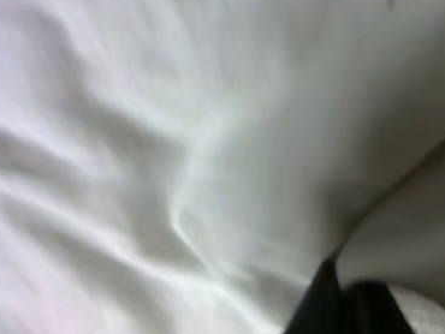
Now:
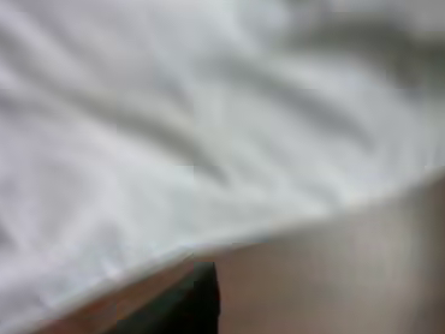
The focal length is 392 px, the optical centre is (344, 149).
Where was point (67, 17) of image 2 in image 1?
[137, 165]
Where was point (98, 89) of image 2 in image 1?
[149, 275]
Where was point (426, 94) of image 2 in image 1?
out of view
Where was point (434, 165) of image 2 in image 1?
out of view
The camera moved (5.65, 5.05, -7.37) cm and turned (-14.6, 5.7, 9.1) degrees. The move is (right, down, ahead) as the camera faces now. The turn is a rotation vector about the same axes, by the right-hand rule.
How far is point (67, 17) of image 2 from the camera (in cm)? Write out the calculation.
In image 1: (137, 165)
Lens distortion: small
With the camera's turn undone = (137, 165) rotated by (14.6, -5.7, -9.1) degrees = (79, 101)
Disparity in y = 101 - 17 = 84 px
Pixels from centre = 101 - 149 = -48 px
Depth = (focal length * move down - pixels from centre * move ahead) / disparity = (392 * 5.05 - (-48) * (-7.37)) / 84 = (1979.6 - 353.76) / 84 = 1625.84 / 84 = 19.4 cm
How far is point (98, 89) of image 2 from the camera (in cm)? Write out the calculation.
In image 1: (149, 275)
Lens distortion: small
With the camera's turn undone = (149, 275) rotated by (14.6, -5.7, -9.1) degrees = (126, 207)
Disparity in y = 207 - 89 = 118 px
Pixels from centre = 207 - 149 = 58 px
Depth = (focal length * move down - pixels from centre * move ahead) / disparity = (392 * 5.05 - 58 * (-7.37)) / 118 = (1979.6 - (-427.46)) / 118 = 2407.06 / 118 = 20.4 cm
